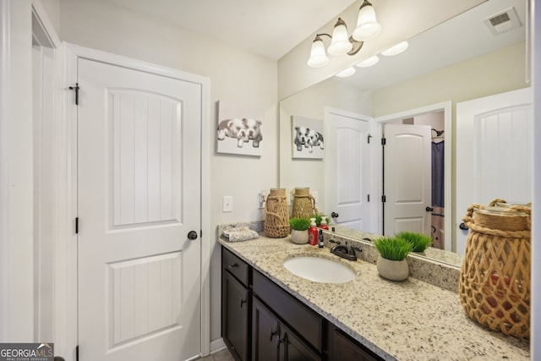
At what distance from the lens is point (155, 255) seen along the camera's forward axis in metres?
1.53

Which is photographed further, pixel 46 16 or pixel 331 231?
pixel 331 231

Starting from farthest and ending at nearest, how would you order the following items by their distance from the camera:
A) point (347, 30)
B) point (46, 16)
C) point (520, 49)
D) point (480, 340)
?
point (347, 30), point (46, 16), point (520, 49), point (480, 340)

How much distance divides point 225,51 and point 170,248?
1.53 metres

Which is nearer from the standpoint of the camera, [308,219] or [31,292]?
[31,292]

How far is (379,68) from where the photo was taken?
1.30 metres

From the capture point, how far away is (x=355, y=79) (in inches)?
56.7

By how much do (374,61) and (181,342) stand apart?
87.0 inches

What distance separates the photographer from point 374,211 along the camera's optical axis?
4.48 feet

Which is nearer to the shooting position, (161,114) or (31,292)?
(31,292)

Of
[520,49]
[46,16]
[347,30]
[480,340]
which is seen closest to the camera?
[480,340]

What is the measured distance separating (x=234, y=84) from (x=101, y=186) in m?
1.18

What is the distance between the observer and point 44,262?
3.75 feet

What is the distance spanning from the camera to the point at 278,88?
2.07 metres

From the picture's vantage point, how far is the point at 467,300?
2.49 feet

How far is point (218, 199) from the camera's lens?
1.77m

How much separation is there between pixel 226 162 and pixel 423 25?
1.42 metres

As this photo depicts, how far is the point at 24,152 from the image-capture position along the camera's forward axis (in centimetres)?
80

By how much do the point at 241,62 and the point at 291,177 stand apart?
1033mm

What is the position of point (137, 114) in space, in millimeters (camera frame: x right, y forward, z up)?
(-847, 1457, 419)

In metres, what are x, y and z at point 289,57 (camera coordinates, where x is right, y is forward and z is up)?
(0.16, 1.94, 1.04)

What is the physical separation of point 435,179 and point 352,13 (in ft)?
3.64

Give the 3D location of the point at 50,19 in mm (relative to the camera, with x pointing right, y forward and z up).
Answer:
(-1078, 1121, 786)
